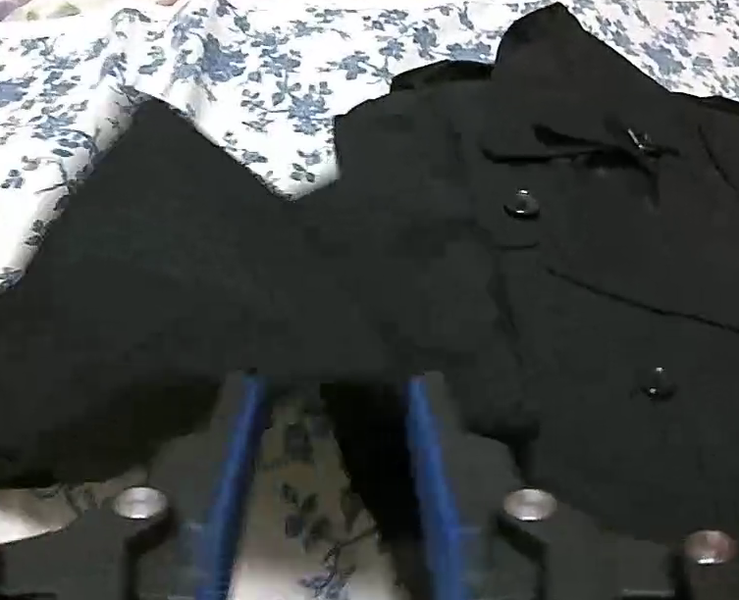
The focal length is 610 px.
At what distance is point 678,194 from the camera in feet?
1.224

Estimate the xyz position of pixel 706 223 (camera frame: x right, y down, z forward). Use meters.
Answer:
(0.226, -0.047, 0.361)

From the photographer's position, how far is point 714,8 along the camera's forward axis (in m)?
0.601

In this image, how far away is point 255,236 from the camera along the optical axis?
196 millimetres

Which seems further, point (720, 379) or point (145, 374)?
point (720, 379)

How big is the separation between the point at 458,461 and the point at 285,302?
0.326 feet

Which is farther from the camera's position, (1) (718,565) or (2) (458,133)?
(2) (458,133)

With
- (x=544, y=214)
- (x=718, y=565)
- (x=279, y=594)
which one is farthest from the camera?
(x=544, y=214)

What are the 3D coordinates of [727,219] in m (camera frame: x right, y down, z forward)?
(0.250, -0.051, 0.368)

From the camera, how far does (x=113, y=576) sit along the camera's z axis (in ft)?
0.213

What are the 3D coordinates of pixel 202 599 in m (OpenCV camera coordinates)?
(-0.020, 0.038, 0.067)

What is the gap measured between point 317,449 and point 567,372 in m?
0.116

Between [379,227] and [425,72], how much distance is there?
0.178 metres

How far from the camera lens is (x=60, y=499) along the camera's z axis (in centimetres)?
21.9

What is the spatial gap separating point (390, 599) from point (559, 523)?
157 millimetres

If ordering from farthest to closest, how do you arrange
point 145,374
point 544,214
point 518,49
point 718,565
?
1. point 518,49
2. point 544,214
3. point 145,374
4. point 718,565

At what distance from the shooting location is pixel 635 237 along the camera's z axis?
33.8cm

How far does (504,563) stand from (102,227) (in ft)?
0.503

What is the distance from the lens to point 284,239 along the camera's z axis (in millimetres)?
199

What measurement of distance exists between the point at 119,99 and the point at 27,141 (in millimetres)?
74

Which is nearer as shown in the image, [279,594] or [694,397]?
[279,594]

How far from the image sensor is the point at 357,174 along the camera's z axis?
35.0 cm

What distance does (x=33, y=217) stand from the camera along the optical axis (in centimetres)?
31.9
